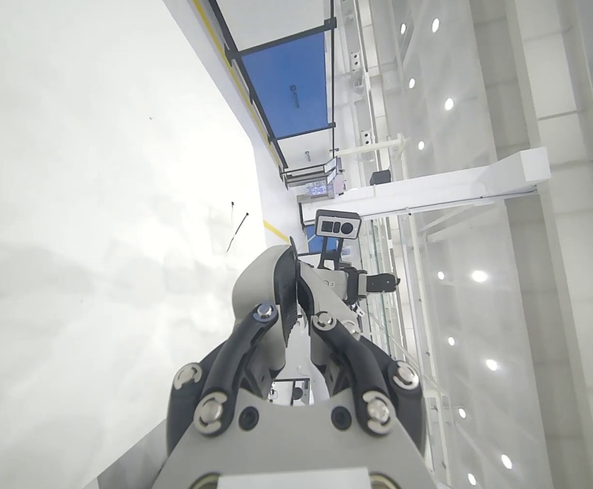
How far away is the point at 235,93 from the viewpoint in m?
2.316

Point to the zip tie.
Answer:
[237, 230]

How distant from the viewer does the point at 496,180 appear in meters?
2.438

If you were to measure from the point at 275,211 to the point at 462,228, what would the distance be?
2.863m

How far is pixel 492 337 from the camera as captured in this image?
2954mm

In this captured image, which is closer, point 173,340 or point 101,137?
point 101,137

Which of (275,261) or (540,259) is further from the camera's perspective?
(540,259)

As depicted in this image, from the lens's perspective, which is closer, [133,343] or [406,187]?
[133,343]

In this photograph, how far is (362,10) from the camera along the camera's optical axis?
4.126 meters

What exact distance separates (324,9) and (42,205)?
8.373ft

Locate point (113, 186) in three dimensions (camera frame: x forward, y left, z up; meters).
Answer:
(0.225, 0.186, 0.059)

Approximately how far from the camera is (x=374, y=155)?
4415mm

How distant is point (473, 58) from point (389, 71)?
72.38 inches

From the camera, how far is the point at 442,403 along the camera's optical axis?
153.39 inches

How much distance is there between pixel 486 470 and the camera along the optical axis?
9.689 feet

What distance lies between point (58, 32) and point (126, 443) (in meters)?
0.371

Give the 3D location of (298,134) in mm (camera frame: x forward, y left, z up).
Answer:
(3429, -28, 1620)

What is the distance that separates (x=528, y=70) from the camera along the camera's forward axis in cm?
220.7
